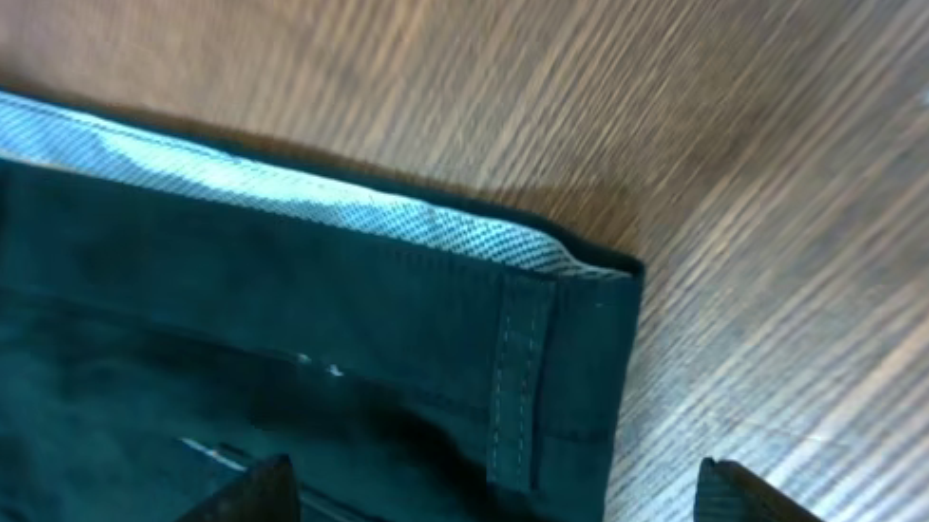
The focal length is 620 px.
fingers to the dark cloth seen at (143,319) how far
about 11.8cm
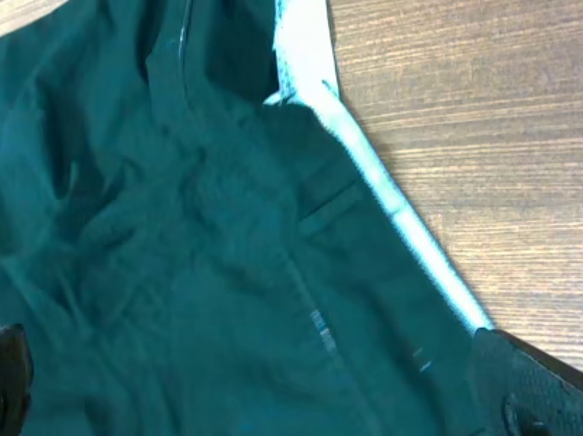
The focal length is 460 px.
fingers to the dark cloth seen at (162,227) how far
about 29.3cm
